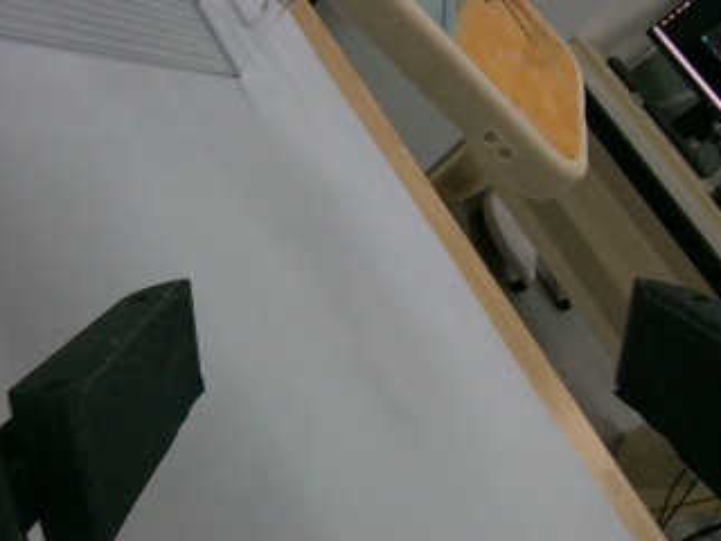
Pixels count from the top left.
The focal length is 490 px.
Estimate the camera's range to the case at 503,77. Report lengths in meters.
Looks like 0.102m.
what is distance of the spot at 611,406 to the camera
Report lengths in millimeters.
Looks like 1946mm.
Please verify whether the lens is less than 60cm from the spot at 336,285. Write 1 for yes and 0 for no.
1
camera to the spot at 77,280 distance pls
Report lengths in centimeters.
Depth: 21.4cm.
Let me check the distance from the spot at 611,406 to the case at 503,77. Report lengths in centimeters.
My estimate is 216.9cm.
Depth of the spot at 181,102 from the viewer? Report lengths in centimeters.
Its depth is about 31.9cm.
